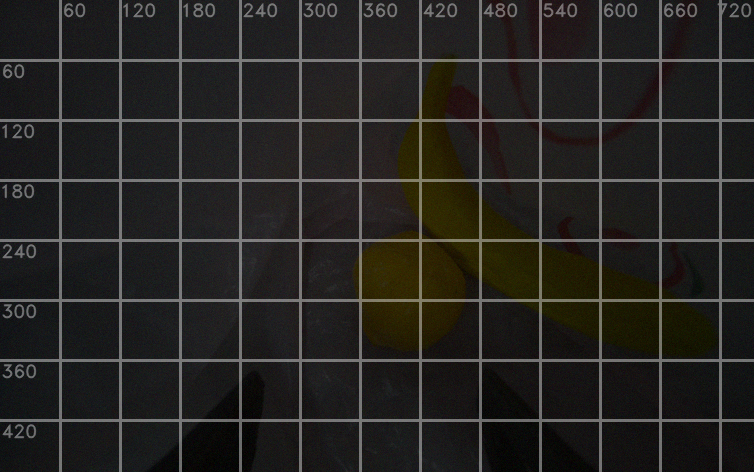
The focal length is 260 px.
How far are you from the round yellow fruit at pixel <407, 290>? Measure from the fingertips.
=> Around 37 millimetres.
